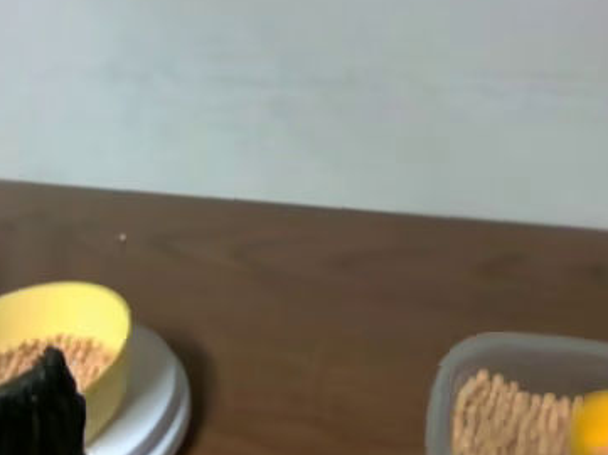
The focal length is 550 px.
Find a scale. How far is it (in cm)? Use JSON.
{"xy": [133, 447], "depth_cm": 29.8}
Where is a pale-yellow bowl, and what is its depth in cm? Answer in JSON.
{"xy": [74, 309], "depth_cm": 34.6}
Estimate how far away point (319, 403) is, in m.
0.368
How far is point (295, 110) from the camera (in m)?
0.583
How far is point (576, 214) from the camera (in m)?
0.559
